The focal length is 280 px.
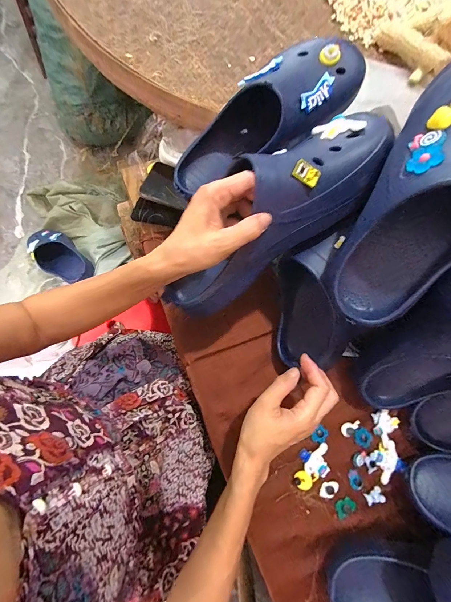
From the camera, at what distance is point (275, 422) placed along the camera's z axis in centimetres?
30.6

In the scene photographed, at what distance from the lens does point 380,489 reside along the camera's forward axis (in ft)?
1.344

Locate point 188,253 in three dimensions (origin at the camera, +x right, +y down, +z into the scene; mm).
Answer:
(-34, -44, 259)

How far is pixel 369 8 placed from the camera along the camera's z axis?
0.590 meters

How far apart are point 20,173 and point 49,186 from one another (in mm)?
479

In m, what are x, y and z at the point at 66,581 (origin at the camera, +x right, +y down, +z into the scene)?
(-0.122, 0.215, 0.217)

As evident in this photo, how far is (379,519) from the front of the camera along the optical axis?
40.0 centimetres

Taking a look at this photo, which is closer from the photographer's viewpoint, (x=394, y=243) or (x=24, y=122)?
(x=394, y=243)

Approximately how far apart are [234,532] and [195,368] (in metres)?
0.211

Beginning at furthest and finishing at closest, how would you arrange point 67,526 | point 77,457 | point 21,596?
point 77,457, point 67,526, point 21,596

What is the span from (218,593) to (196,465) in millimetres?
183

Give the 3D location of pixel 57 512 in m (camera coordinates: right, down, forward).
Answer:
(-0.138, 0.174, 0.234)

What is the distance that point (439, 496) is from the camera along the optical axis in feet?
1.236

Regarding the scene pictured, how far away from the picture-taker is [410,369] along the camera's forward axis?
0.401m

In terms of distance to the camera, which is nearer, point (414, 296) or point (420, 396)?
point (414, 296)

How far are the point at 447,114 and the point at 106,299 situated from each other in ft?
1.167

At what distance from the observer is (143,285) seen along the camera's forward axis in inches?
11.95

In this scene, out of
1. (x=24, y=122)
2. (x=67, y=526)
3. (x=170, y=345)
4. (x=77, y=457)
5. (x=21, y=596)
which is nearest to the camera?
(x=21, y=596)

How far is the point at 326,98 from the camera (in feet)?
1.132

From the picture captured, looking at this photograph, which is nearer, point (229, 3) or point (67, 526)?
point (67, 526)

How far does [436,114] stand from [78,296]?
0.379m

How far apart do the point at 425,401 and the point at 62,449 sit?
45.1cm

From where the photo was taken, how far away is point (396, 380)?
409 mm
